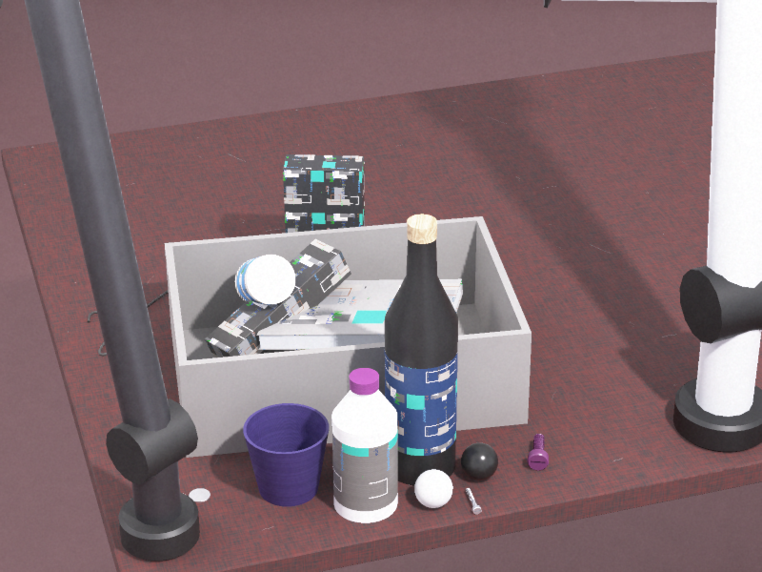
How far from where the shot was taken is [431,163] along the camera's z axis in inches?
101.72

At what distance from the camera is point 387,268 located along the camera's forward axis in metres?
2.22

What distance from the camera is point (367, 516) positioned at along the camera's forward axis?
190.3cm

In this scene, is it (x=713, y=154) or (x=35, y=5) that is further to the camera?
(x=713, y=154)

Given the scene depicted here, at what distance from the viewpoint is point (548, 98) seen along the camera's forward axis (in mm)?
2758

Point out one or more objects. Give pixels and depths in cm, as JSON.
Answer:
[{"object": "box", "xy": [307, 294], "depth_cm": 209.2}, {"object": "ball", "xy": [433, 488], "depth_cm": 190.3}]

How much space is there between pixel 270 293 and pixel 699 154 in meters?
0.82

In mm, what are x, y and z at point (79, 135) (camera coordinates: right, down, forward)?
(-273, -136, 1667)

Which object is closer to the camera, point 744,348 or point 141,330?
point 141,330

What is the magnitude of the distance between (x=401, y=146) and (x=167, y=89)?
2248 mm

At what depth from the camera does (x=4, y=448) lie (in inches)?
136.00

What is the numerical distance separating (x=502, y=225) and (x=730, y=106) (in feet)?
2.08

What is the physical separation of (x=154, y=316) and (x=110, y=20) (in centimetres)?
305.2

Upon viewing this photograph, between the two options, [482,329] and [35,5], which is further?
[482,329]

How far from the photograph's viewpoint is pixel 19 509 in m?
3.30

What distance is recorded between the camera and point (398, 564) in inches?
124.55

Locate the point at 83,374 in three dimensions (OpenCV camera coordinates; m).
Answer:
(-0.346, 0.102, 2.143)

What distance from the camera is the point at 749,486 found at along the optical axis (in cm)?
334.3
